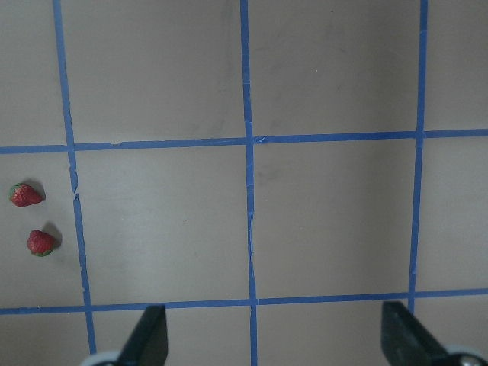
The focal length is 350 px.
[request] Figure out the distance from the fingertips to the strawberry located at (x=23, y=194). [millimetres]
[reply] 438 mm from the fingertips.
